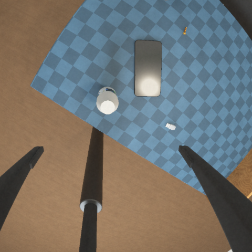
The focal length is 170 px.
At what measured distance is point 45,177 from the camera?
1.53 meters

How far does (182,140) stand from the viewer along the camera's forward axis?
1.829 ft

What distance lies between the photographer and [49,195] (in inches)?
63.76

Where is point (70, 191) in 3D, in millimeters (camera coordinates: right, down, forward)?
(-565, 686, 1624)

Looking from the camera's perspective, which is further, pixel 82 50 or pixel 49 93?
pixel 49 93

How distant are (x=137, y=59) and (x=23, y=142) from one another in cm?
137.9

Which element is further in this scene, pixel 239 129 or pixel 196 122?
pixel 239 129

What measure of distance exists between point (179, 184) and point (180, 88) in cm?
150.9

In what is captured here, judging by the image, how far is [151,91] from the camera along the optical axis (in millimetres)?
477

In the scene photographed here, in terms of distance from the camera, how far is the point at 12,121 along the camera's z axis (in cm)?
128.8

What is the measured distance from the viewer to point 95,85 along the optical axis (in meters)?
0.46

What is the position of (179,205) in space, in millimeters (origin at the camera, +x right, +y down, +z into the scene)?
(665, 964, 1882)

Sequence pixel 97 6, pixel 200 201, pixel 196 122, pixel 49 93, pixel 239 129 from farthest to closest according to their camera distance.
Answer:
1. pixel 200 201
2. pixel 239 129
3. pixel 196 122
4. pixel 49 93
5. pixel 97 6

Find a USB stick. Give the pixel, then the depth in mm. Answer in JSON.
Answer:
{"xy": [170, 126], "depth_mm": 523}

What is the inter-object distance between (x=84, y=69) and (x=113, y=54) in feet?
0.29

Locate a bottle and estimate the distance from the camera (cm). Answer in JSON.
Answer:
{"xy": [107, 100], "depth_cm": 35.4}

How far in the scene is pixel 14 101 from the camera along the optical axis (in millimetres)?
1226

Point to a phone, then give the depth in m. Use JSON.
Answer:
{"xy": [147, 67], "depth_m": 0.452}

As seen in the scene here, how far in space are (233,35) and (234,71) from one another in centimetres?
12.3

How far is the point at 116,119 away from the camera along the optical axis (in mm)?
505
